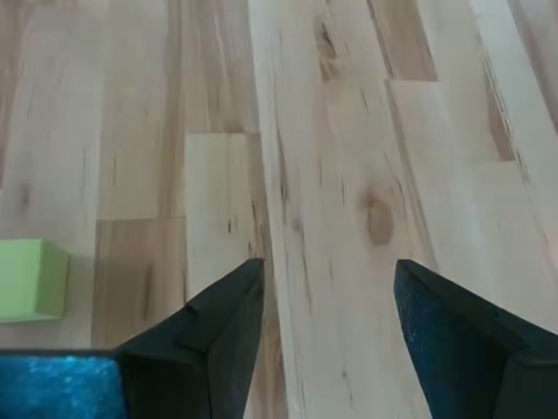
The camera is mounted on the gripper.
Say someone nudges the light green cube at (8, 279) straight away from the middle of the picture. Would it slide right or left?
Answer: left
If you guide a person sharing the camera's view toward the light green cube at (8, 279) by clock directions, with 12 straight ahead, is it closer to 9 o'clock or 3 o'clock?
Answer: 9 o'clock
